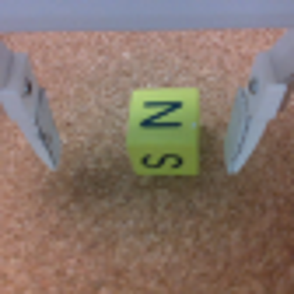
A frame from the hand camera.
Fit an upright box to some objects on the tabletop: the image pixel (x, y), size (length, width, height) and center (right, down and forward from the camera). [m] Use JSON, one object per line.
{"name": "yellow letter cube", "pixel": [162, 138], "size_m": [0.034, 0.034, 0.034], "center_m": [0.011, -0.007, 0.195]}

